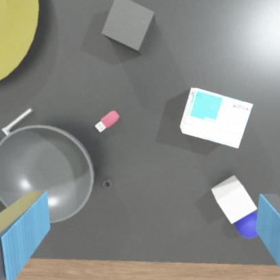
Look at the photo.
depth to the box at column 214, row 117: 12.3 inches.
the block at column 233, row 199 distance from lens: 13.6 inches.
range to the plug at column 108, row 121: 14.6 inches.
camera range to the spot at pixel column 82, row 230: 16.7 inches.
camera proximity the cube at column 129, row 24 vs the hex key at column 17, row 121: The cube.
